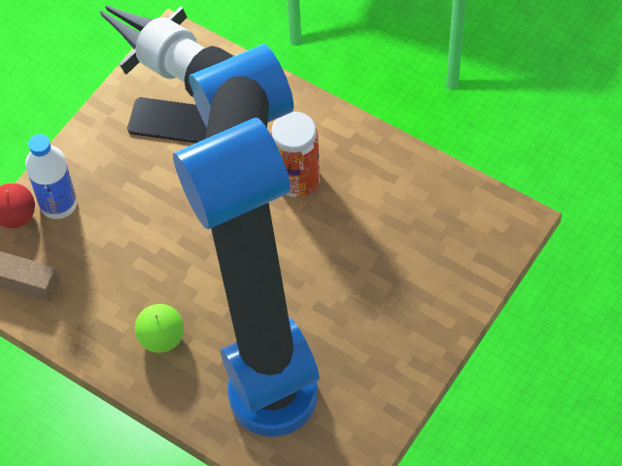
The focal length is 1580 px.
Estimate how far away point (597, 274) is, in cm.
332.4
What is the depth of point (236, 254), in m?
1.881
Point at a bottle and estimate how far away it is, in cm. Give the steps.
Position in the image: (50, 179)
Edge pixels: (31, 182), (68, 170)
Apparent size = √((68 - 31)² + (182 - 170)²) = 39 px
Real size ≈ 5.7 cm
Depth = focal length · real size / apparent size = 1580 · 5.7 / 39 = 230.9 cm
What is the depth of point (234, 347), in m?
2.123
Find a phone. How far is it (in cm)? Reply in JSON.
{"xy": [166, 120], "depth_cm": 247.4}
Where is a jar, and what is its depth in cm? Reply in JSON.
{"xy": [298, 151], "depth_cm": 229.7}
